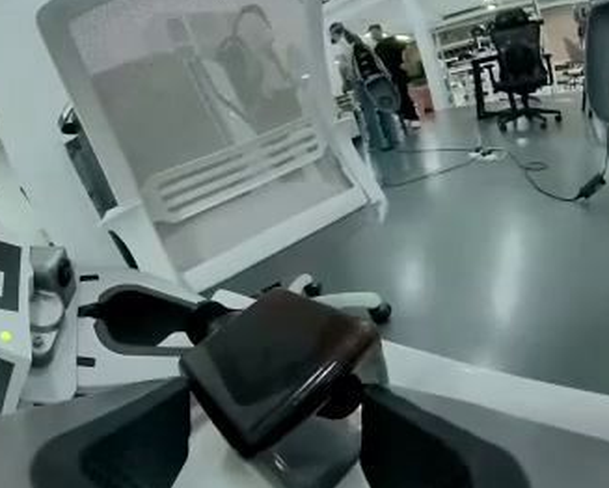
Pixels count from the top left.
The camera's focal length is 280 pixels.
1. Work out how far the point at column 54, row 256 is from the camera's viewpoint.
The image puts the point at column 54, row 256 at a depth of 12.6 cm.
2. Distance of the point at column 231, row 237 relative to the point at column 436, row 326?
The vector from the point at column 436, row 326 to the point at column 231, row 237 has a length of 63.4 cm.
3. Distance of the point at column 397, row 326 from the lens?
The point at column 397, row 326 appears at a camera distance of 81.0 cm.
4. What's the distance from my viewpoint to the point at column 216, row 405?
The estimated depth of the point at column 216, row 405 from the camera is 8.2 cm.
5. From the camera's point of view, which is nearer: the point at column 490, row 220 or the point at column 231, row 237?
Of the point at column 490, row 220 and the point at column 231, row 237, the shallower in depth is the point at column 231, row 237.
